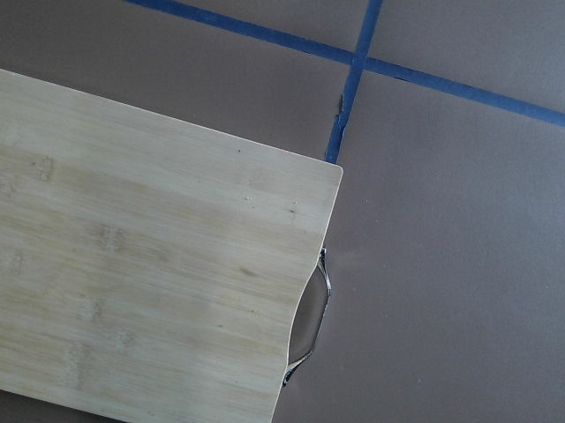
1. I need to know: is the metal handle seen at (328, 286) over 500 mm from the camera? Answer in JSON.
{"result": false}
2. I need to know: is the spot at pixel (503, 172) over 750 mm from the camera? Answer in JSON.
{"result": false}
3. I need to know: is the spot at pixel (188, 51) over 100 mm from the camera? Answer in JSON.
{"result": true}
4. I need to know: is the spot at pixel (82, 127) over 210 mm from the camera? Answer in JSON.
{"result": true}
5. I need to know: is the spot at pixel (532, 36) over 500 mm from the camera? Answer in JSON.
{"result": false}
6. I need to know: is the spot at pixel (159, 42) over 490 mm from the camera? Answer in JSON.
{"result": false}
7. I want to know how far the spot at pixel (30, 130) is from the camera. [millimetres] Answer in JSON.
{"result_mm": 313}
